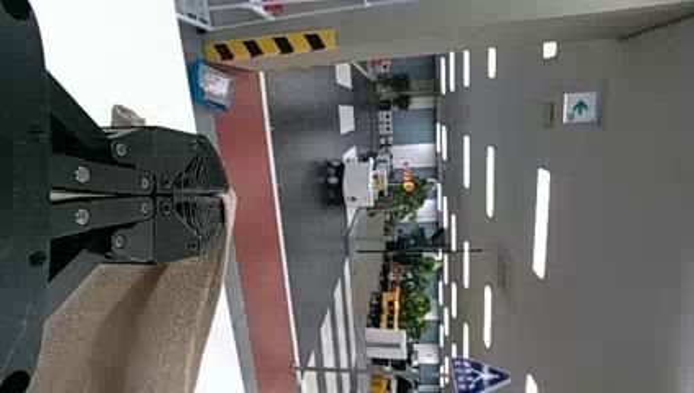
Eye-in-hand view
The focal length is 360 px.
How much is the distance from the spot at (305, 90) to the box we spot green plants at (418, 302)? A rough figure will do.
Roughly 8.2 meters in a straight line.
Estimate the distance from the camera to the spot at (578, 228). A rough figure will do.
It's 3.2 meters away.
What's the distance to the spot at (347, 146) from the camera position? A rough figure will do.
Roughly 7.5 meters.
Which one's nearer, the spot at (233, 362) or the box we spot green plants at (418, 302)?
The spot at (233, 362).
